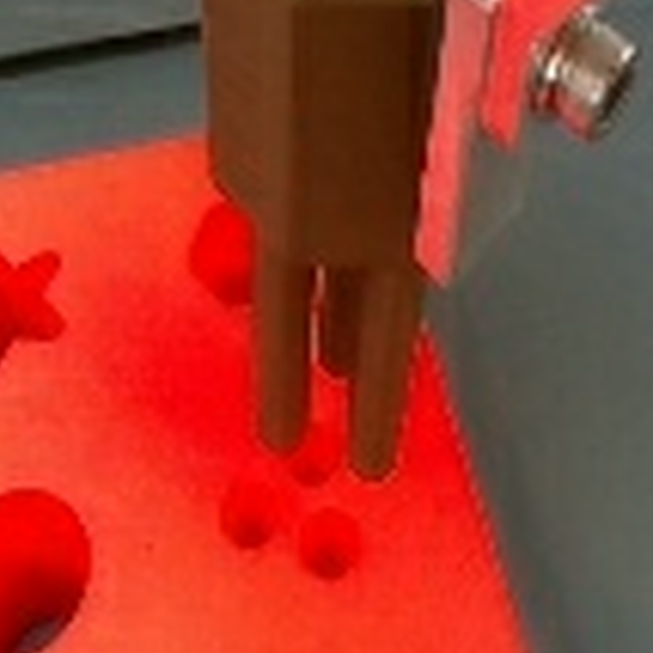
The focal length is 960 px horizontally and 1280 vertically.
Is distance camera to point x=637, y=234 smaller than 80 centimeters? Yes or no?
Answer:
Yes.
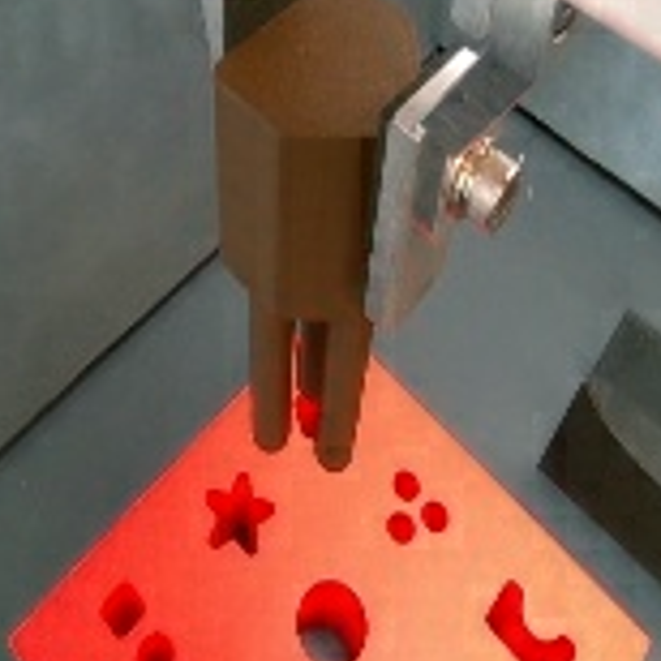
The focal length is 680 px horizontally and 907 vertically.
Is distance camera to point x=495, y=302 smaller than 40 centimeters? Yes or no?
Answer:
No.
